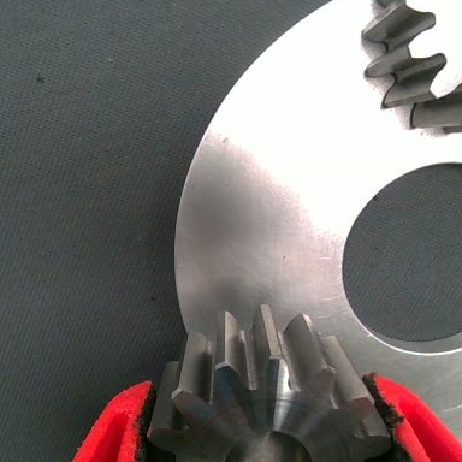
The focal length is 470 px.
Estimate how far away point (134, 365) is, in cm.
12.9
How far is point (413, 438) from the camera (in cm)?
7.4
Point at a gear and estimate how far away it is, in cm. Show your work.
Position in the image: (271, 425)
Edge pixels: (150, 439), (385, 427)
Apparent size = √((385 − 150)² + (439 − 427)²) = 235 px
Physical size ≈ 4.0 cm
Depth = focal length × physical size ÷ apparent size = 470 × 4.0 ÷ 235 = 8.0 cm
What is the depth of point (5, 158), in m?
0.114
